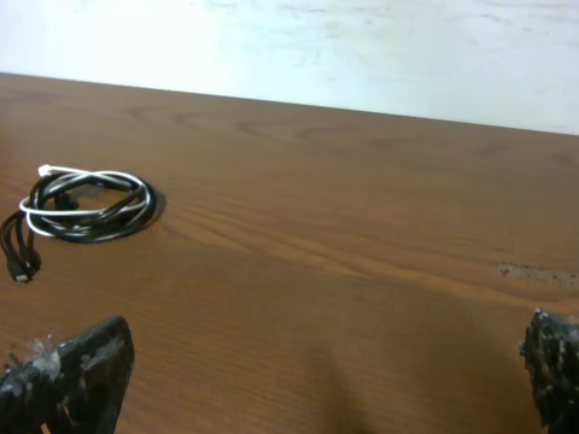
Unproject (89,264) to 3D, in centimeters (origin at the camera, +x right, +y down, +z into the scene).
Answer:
(-17.0, 4.1, 34.9)

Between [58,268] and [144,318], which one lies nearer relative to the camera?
[144,318]

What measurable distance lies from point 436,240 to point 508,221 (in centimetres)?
7.9

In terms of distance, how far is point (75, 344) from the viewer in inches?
3.30

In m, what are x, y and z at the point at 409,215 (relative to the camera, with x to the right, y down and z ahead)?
(0.118, -0.002, 0.374)

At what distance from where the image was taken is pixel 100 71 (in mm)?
744

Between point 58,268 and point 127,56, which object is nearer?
point 58,268

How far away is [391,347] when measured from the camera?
10.20 inches

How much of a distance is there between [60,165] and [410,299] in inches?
17.46

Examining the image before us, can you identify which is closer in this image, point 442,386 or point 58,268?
point 442,386

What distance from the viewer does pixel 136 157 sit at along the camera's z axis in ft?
1.659

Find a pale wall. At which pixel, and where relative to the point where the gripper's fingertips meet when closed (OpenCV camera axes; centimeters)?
(421, 50), offset (16.8, -25.6, 40.9)

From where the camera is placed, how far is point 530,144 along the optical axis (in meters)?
0.473

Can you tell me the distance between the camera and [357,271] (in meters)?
0.318

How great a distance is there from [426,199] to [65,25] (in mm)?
702

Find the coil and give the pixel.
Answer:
(85, 205)

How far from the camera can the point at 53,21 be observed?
2.363ft

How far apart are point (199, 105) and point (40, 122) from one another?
23.7cm

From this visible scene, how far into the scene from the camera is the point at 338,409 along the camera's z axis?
0.228m
